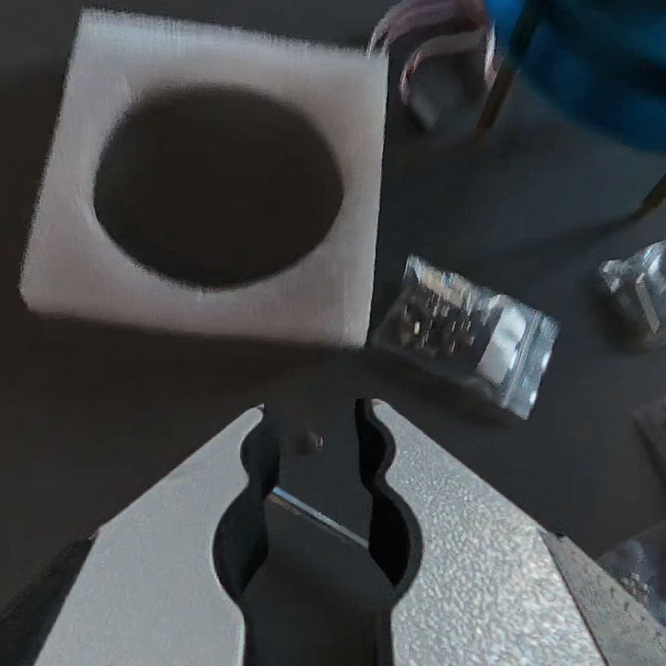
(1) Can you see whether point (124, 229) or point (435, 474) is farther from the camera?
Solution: Point (124, 229)
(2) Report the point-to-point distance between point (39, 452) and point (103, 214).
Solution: 0.090 m
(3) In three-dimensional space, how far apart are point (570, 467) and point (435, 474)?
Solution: 0.134 m
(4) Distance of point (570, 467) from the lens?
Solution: 0.220 m
